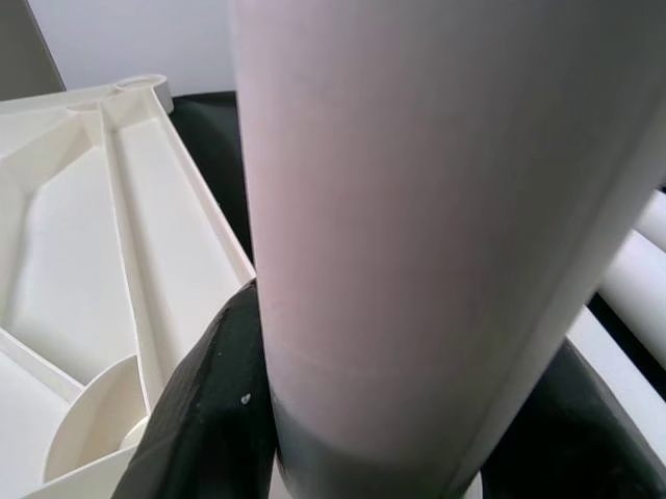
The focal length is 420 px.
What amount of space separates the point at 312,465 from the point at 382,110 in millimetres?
51

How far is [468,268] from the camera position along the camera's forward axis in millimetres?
48

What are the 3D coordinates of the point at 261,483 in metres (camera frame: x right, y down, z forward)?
(-0.011, 0.036, 0.064)

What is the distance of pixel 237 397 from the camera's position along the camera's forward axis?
0.058 meters

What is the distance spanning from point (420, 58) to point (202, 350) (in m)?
0.050

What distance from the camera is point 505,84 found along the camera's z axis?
0.126 feet

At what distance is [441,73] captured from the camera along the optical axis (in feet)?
0.126

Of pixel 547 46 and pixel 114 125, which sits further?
pixel 114 125

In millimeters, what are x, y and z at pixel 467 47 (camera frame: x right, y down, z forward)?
(12, -18, 37)

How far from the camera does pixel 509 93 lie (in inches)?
1.52

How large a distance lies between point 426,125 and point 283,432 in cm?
4.9

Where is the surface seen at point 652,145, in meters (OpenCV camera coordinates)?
(0.033, -0.010, 0.043)

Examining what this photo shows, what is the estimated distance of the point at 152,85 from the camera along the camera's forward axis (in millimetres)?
394

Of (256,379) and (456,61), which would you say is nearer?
(456,61)

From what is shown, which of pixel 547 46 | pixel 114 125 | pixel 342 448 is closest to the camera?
pixel 547 46

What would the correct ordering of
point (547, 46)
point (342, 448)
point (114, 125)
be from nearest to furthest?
point (547, 46), point (342, 448), point (114, 125)

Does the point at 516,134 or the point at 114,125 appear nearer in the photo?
the point at 516,134

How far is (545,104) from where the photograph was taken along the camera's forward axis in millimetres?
39

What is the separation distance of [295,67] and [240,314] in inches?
1.60

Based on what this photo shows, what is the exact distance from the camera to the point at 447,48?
3.7 cm

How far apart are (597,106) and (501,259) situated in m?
0.018

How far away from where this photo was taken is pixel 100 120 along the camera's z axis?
35.1 cm
